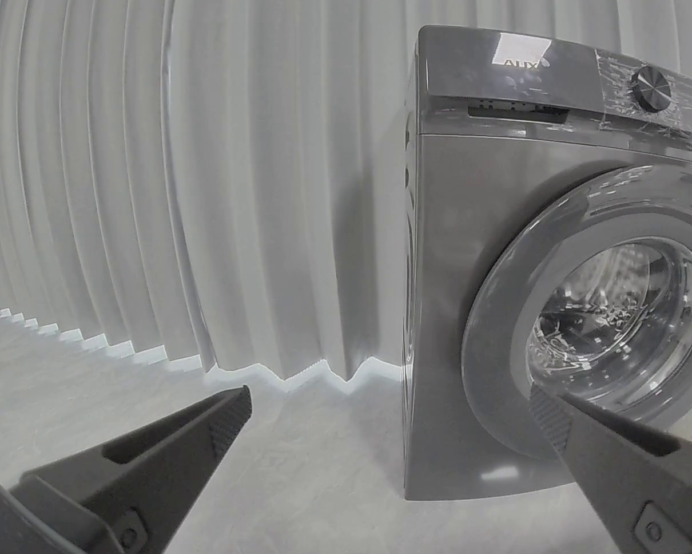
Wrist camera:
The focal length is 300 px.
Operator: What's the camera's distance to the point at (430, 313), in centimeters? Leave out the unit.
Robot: 37.3
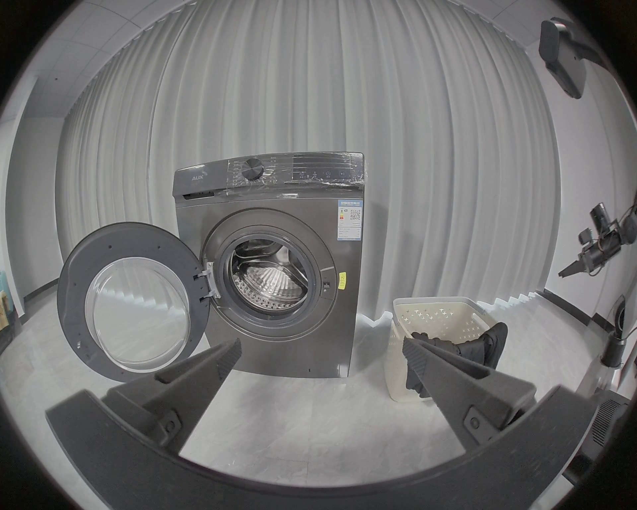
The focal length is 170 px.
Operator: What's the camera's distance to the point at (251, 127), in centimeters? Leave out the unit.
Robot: 81.3
